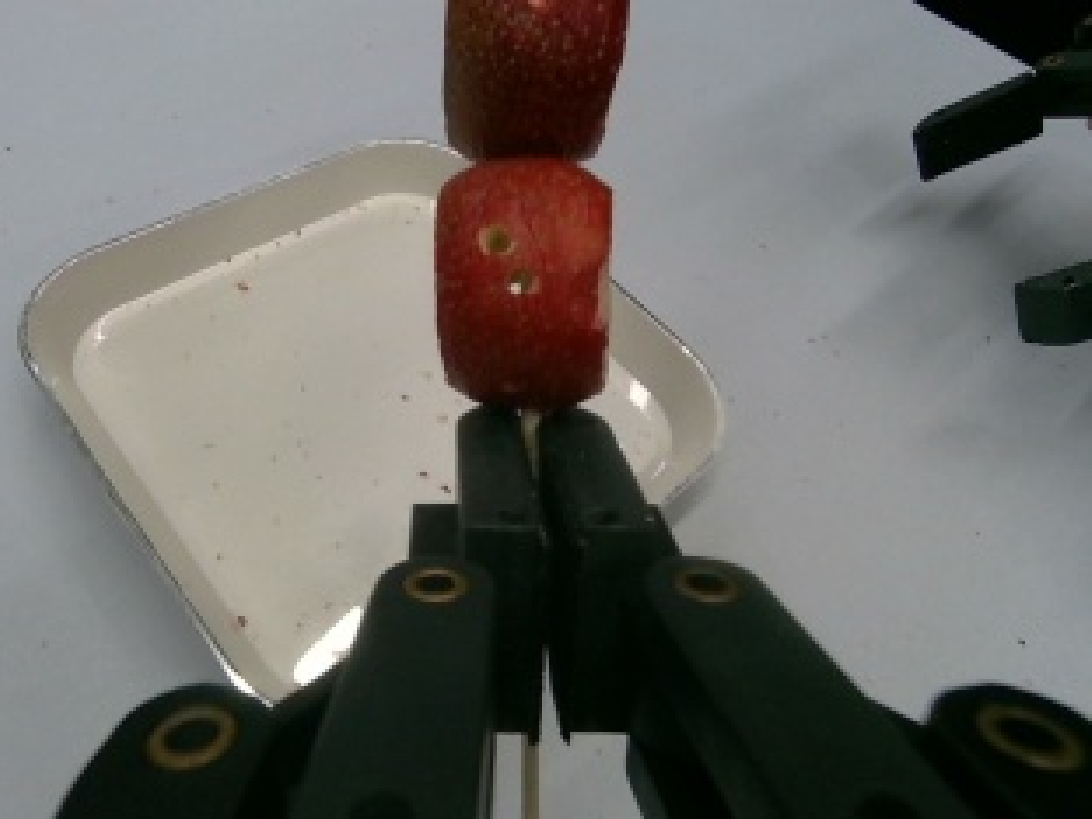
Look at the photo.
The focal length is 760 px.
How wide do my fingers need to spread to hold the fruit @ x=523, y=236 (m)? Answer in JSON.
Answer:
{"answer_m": 0.020}
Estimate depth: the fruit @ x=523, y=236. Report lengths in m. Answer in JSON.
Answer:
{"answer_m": 0.086}
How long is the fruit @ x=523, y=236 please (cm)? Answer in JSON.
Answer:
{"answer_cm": 2.9}
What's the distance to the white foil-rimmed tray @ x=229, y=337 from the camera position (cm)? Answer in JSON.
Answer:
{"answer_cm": 21.9}
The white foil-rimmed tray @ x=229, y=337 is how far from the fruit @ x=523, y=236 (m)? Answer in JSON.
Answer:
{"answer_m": 0.151}
